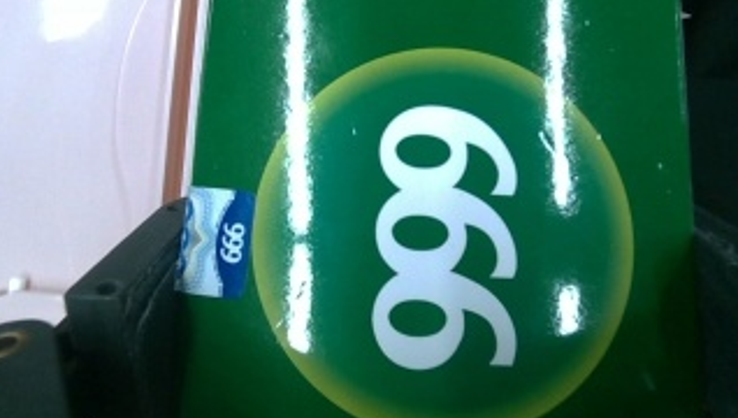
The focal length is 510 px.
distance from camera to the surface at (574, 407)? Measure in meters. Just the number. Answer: 0.073
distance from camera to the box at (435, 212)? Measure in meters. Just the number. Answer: 0.075
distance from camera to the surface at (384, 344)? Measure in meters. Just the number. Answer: 0.074
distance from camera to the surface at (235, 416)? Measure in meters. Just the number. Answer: 0.074
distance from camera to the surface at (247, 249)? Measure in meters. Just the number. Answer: 0.075
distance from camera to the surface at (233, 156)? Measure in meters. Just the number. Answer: 0.077
